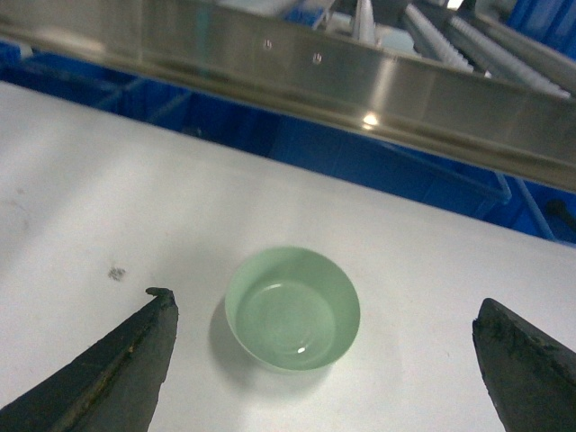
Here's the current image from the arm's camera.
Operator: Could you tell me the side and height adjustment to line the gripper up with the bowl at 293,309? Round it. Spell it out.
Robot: one centimetre to the left; eighteen centimetres down
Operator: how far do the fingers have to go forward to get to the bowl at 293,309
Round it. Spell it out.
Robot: nineteen centimetres
